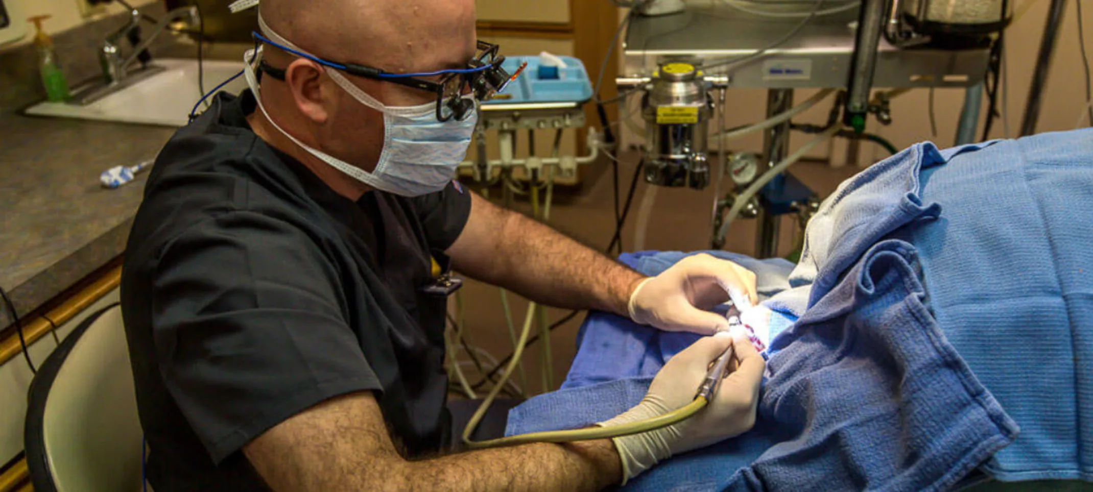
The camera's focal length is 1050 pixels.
Looking at this photo, what's the depth of the green liquid soap bottle? 1.77 m or so.
Could you tell me whether the white latex glove at (x=682, y=394) would fit into a gap 0.055 m wide? (yes/no) no
Give me the range from the camera to the white latex glove at (x=682, y=394). Somewhere near 1.03 m.
